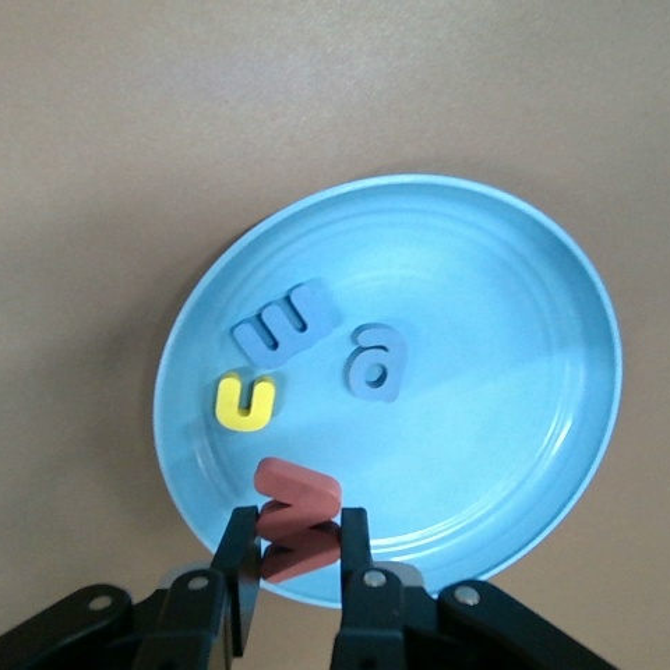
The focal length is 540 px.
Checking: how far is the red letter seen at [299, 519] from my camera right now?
5.8 in.
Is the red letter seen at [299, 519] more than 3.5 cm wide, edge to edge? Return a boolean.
False
